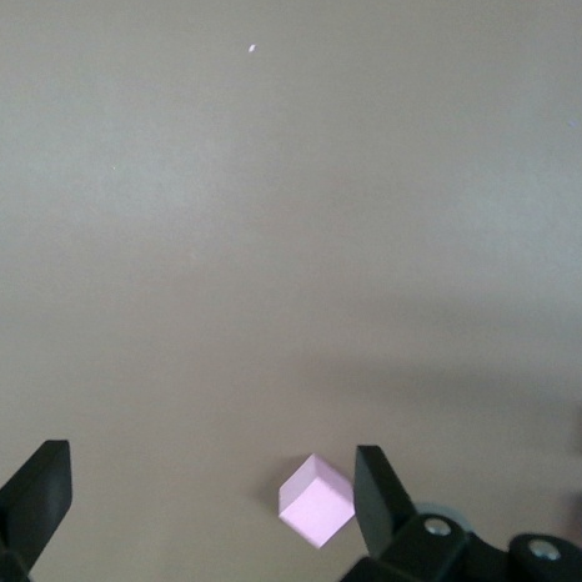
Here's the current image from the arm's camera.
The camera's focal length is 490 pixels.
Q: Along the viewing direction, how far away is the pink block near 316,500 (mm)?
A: 531 mm.
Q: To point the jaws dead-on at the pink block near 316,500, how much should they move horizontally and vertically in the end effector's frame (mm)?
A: Right by 90 mm, then down by 203 mm.
